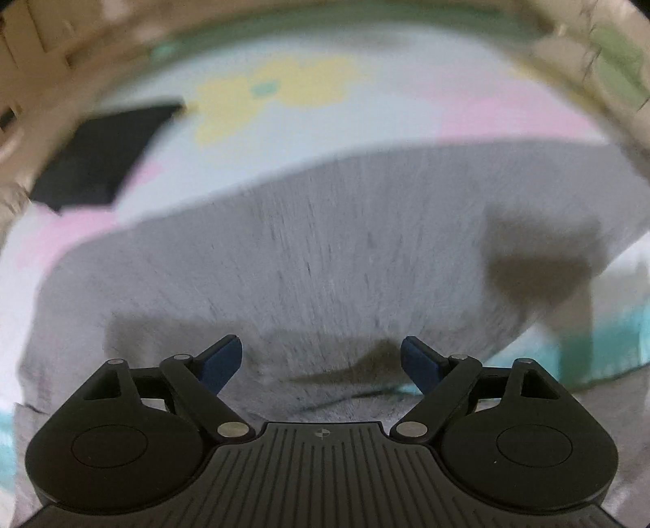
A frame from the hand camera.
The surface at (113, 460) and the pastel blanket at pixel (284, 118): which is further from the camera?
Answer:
The pastel blanket at pixel (284, 118).
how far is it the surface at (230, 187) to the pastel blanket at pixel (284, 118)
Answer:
About 14.4 cm.
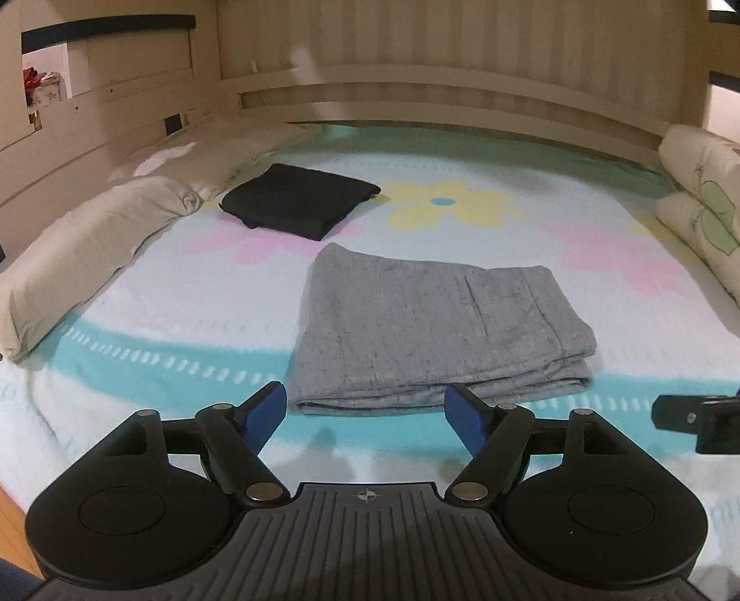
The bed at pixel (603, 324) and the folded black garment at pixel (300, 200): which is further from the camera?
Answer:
The folded black garment.
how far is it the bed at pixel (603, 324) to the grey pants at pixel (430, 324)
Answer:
About 24.4 cm.
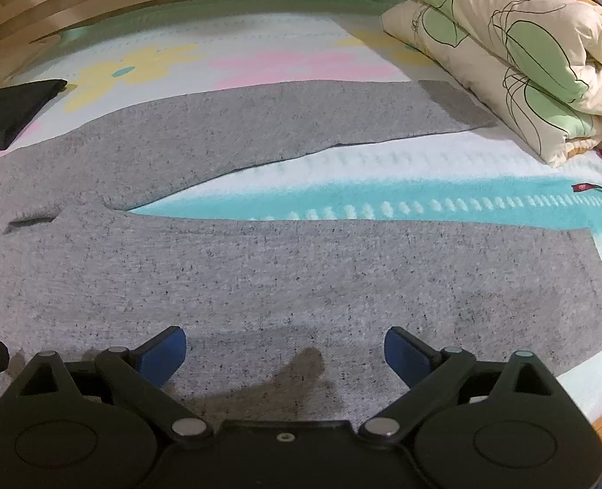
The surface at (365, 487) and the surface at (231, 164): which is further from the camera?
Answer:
The surface at (231, 164).
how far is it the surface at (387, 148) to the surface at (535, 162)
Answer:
About 21.1 cm.
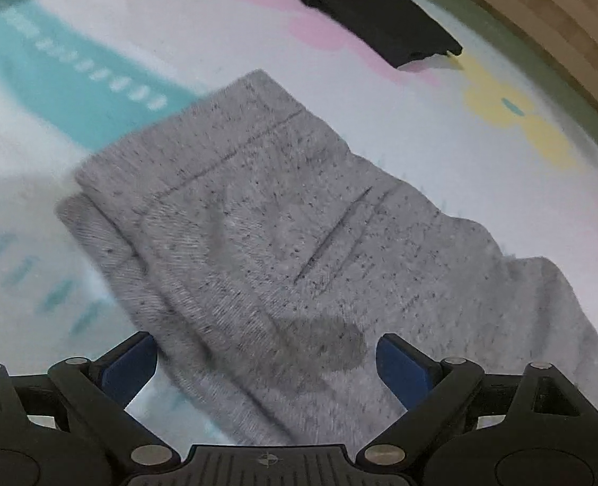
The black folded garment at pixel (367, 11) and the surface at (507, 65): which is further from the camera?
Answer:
The surface at (507, 65).
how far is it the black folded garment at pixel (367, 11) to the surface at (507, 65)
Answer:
About 44.3 cm.
